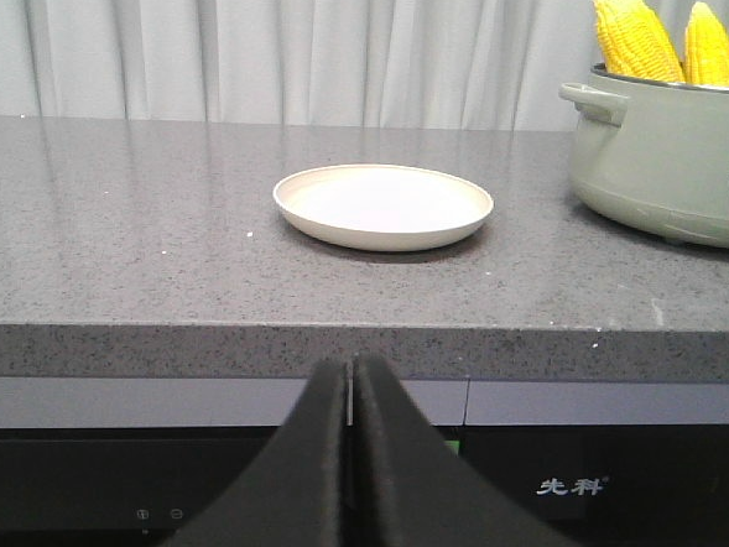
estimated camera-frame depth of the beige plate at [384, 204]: 23.3 inches
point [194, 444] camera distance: 17.2 inches
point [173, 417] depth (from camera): 16.7 inches
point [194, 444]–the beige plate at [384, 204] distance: 11.0 inches
